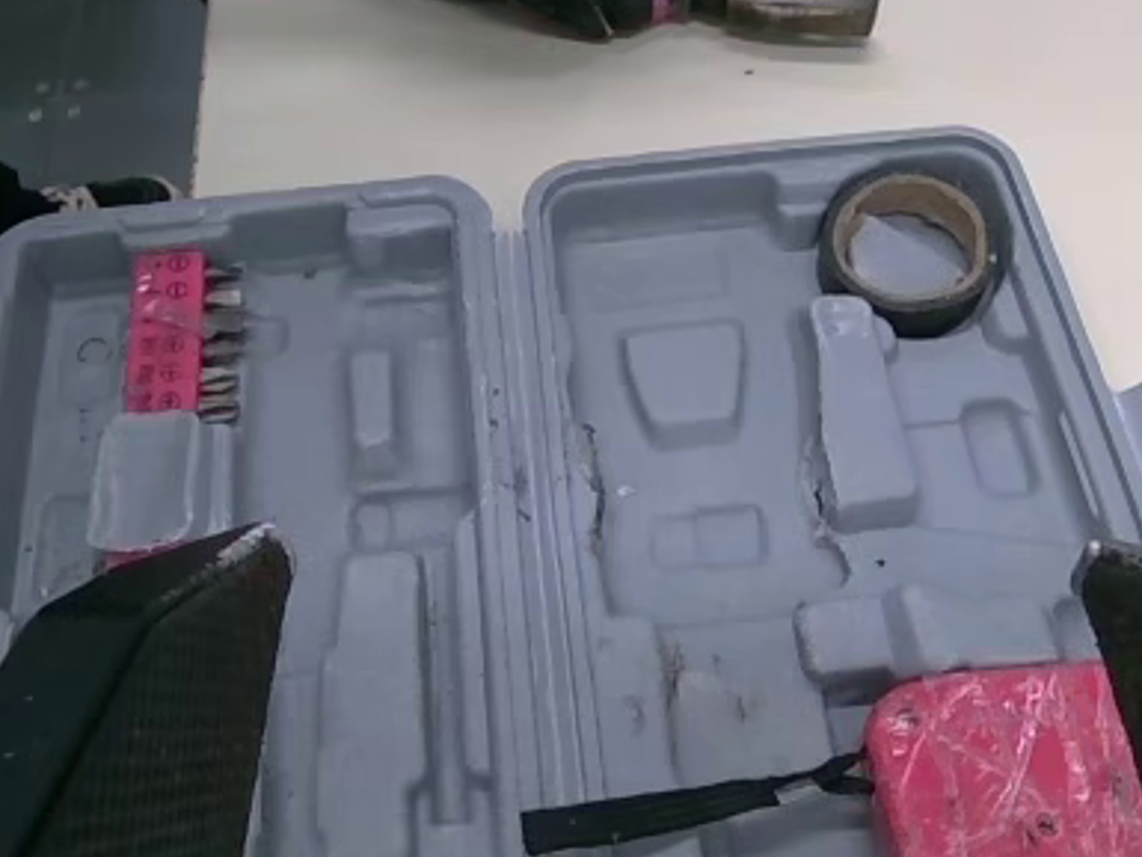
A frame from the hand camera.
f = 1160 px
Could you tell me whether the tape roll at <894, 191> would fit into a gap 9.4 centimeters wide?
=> Yes.
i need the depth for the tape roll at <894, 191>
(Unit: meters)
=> Close to 0.277 meters.
